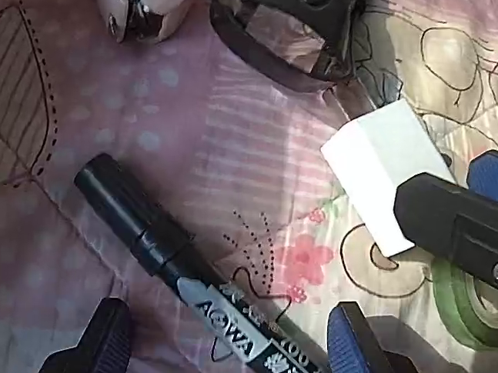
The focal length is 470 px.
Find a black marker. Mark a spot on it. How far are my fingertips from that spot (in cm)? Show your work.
Where the fingertips would meet: pixel (227, 311), depth ~ 13.1 cm
Black marker: pixel (158, 241), depth ~ 12.0 cm
Forward = object depth - fingertip depth = 12.0 - 13.1 = -1.1 cm
Right of the fingertips ~ -1.8 cm
Down from the fingertips ~ -2.1 cm
Straight-line distance = sqrt(forward**2 + right**2 + down**2) = sqrt((-1.1)**2 + (-1.8)**2 + (-2.1)**2) = 3.0 cm
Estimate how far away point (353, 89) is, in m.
0.167
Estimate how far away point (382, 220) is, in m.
0.140
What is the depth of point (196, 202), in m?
0.137
